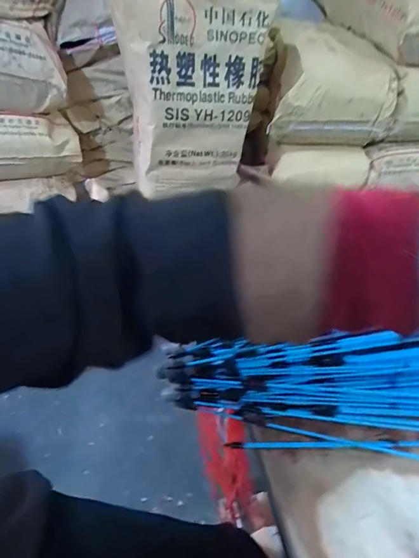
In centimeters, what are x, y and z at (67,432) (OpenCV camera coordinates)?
(-46.0, 49.9, 119.4)

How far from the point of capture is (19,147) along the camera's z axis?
143.9cm

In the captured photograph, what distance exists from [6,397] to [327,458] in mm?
1329

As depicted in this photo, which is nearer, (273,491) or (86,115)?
(273,491)

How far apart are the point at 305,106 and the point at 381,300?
1302mm

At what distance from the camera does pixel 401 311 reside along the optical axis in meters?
0.145

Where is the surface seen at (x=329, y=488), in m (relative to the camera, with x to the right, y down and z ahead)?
(0.099, 0.172, 0.302)

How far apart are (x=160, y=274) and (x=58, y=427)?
1.217 meters

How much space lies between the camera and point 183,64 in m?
1.104

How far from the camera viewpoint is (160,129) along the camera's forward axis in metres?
1.237

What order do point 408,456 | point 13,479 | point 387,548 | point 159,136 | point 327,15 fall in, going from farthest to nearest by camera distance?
point 327,15 > point 159,136 > point 13,479 > point 408,456 > point 387,548

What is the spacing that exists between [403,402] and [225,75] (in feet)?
3.731

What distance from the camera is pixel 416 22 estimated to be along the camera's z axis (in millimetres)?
1149

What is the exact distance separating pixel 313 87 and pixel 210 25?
1.352ft

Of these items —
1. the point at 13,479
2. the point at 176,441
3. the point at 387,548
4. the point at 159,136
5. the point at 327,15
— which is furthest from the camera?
the point at 327,15

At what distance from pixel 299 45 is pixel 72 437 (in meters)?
1.543

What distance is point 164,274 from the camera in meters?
0.198

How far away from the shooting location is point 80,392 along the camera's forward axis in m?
1.313

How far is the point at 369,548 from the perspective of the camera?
0.892 feet

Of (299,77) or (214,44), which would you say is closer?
(214,44)

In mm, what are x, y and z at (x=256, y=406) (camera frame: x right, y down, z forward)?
(42, 114, 327)

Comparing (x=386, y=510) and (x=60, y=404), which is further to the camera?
(x=60, y=404)

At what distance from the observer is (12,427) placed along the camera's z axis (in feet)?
4.082
